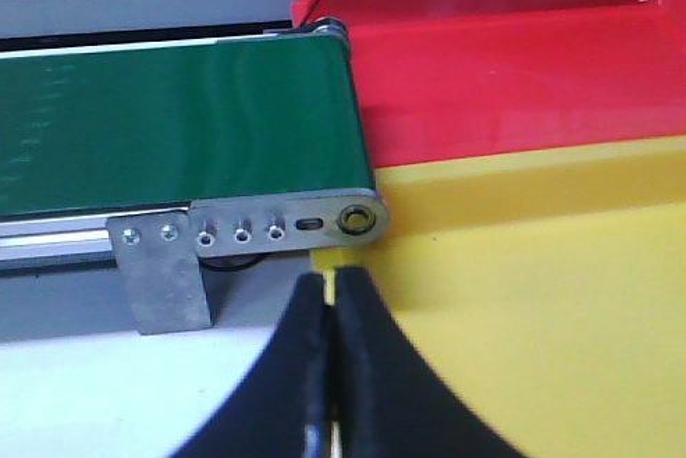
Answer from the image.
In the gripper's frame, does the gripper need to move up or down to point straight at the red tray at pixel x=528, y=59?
To aim directly at the red tray at pixel x=528, y=59, the end effector must shift, in its own frame, down.
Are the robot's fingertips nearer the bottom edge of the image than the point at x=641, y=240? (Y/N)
Y.
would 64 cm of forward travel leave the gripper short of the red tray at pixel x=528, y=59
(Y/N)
N
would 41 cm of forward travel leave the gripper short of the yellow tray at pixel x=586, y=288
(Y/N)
N
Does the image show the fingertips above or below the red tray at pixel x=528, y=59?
In the image, the fingertips are below the red tray at pixel x=528, y=59.
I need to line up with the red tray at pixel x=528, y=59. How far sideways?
My estimate is 14.5 cm to the right.
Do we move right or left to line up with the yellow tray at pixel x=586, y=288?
From what I can see, right.
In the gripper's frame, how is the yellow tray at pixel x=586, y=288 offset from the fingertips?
Shift 11.6 cm to the right, 10.7 cm down and 17.7 cm forward.
